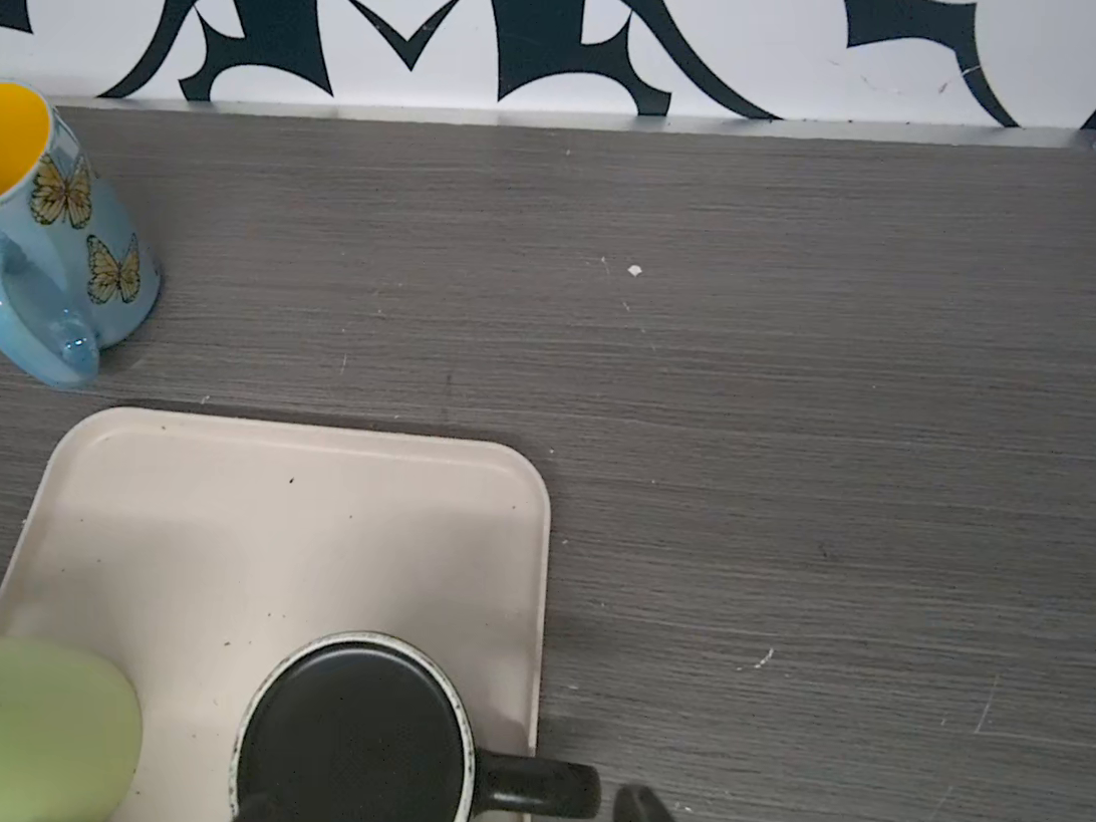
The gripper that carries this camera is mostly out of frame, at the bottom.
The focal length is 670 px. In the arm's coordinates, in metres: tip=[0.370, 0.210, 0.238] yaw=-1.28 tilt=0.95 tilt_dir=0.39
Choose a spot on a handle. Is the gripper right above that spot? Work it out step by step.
Handle: pixel (522, 783)
Going straight down, the gripper lands at: (497, 809)
Error right in the picture ≈ 0.008 m
Error up in the picture ≈ 0.007 m
Picture right, in the arm's axes = (cos(yaw), sin(yaw)) = (cos(-1.28), sin(-1.28)) = (0.287, -0.958)
Picture up, in the arm's axes = (-sin(yaw), cos(yaw)) = (0.958, 0.287)
Move = error right × picture right + error up × picture up = 0.008 × (0.287, -0.958) + 0.007 × (0.958, 0.287) = (0.009, -0.006) m
New position = tip + move = (0.370, 0.210) + (0.009, -0.006) = (0.379, 0.204) m
Distance to move = √(0.009² + (-0.006)²) = 0.011 m
Lined up (within 0.02 m)? 0.011 < 0.02, so yes
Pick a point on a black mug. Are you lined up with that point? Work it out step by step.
Black mug: pixel (374, 774)
Going straight down, the gripper lands at: (497, 809)
Error right in the picture ≈ -0.038 m
Error up in the picture ≈ 0.009 m
Picture right, in the arm's axes = (cos(yaw), sin(yaw)) = (cos(-1.28), sin(-1.28)) = (0.287, -0.958)
Picture up, in the arm's axes = (-sin(yaw), cos(yaw)) = (0.958, 0.287)
Move = error right × picture right + error up × picture up = -0.038 × (0.287, -0.958) + 0.009 × (0.958, 0.287) = (-0.002, 0.039) m
New position = tip + move = (0.370, 0.210) + (-0.002, 0.039) = (0.368, 0.249) m
Distance to move = √((-0.002)² + 0.039²) = 0.039 m
Lined up (within 0.02 m)? 0.039 ≥ 0.02, so no
